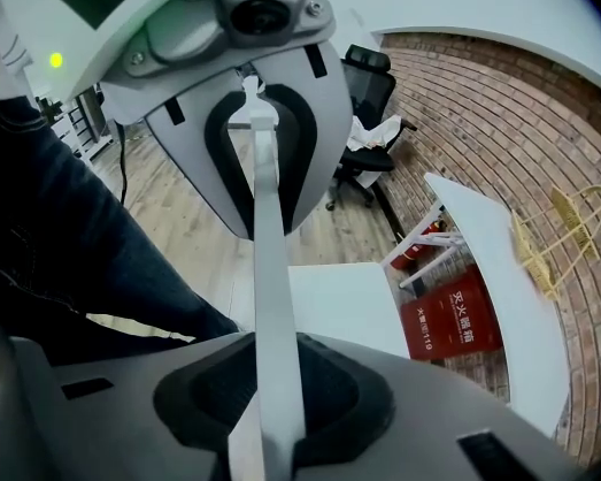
**What's the depth to the spot at x=407, y=336 in cm?**
83.2 cm

**Which has the larger distance to the camera, the spot at x=159, y=149 or the spot at x=203, y=130?**
The spot at x=159, y=149

**Is the spot at x=393, y=233 less than 100 cm away from where the picture was taken?**
Nope

**What's nearer the camera in this picture, the spot at x=252, y=199 or the spot at x=160, y=154?**
The spot at x=252, y=199

**The spot at x=190, y=245 — depth in cm?**
94.1 cm

**What is the Euclidean distance between the spot at x=159, y=149 and the spot at x=160, y=154 in cm?**
19.1 cm

**how far apart the spot at x=203, y=130 and the spot at x=252, y=199
Measure in cm.**
5.3 cm

